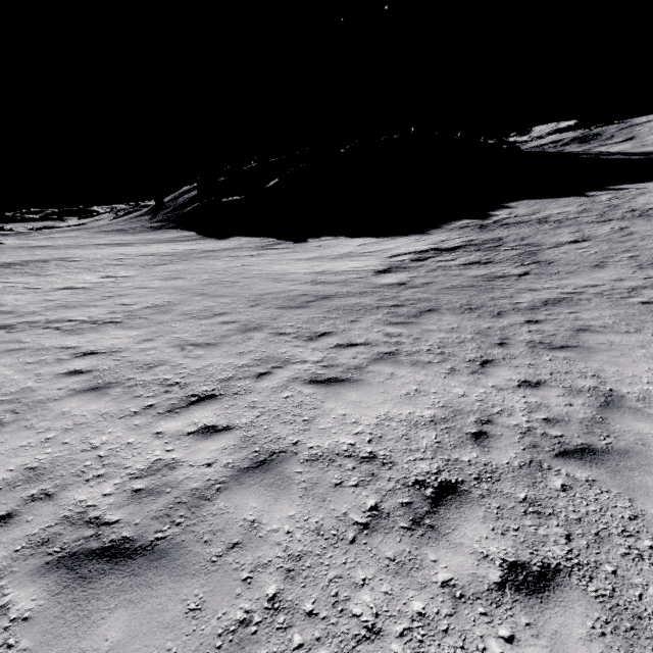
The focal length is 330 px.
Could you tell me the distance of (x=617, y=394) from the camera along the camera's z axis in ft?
19.4

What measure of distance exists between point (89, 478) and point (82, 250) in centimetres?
3863

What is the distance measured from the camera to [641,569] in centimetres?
304

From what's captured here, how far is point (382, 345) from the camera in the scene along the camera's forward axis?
8.33m

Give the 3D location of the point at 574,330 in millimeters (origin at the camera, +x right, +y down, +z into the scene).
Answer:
(6801, 98, 8938)

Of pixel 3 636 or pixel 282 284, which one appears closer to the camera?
pixel 3 636

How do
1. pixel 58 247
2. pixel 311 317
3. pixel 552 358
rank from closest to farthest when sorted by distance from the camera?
pixel 552 358, pixel 311 317, pixel 58 247

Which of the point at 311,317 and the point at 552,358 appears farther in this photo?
the point at 311,317

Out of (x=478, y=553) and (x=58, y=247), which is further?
(x=58, y=247)

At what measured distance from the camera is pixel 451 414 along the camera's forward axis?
17.6 feet

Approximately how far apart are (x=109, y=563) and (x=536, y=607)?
379cm

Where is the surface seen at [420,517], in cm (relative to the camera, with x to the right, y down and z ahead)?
(102, 207, 353)

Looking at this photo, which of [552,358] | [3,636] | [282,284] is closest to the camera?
[3,636]

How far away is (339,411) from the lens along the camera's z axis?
5.43m

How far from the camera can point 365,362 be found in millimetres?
7402

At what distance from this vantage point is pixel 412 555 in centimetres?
314

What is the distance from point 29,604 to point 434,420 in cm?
492

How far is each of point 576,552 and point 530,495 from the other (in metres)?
0.68

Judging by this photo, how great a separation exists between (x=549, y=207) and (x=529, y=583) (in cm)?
3820

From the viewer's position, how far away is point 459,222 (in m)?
31.7

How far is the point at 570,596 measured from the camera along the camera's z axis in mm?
2830

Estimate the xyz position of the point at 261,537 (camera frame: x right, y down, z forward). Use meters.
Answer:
(-0.65, 2.13, 3.30)

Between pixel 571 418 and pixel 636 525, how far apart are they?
203 centimetres
